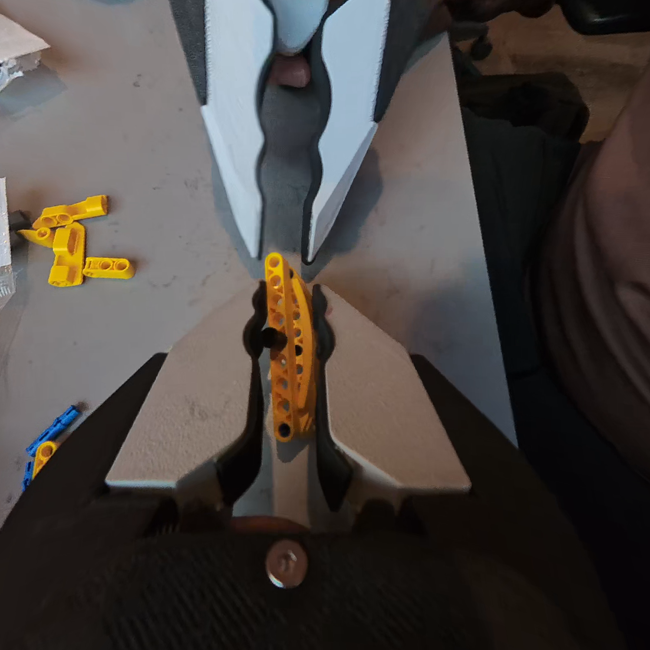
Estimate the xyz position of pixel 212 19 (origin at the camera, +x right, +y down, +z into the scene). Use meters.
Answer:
(-0.041, -0.112, 0.122)

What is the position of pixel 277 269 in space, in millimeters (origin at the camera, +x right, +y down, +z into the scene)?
(-19, -22, 135)

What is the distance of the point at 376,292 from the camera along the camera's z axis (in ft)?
0.591

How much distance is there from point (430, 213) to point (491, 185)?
0.162m

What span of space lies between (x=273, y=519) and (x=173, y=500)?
92 mm

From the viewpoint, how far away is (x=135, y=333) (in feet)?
0.524

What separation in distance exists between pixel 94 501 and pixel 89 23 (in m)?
0.326

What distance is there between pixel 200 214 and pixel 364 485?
167mm

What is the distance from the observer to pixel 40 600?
0.046m

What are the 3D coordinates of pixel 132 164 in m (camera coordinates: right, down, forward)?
(-0.113, -0.095, 0.192)

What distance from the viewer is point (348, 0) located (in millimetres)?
129

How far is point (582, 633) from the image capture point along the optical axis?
0.167ft

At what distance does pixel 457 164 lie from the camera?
0.213 meters

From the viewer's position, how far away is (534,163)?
1.088 feet

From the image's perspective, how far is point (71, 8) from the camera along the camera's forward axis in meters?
0.233

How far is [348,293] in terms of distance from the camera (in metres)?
0.178

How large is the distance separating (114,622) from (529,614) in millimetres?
53
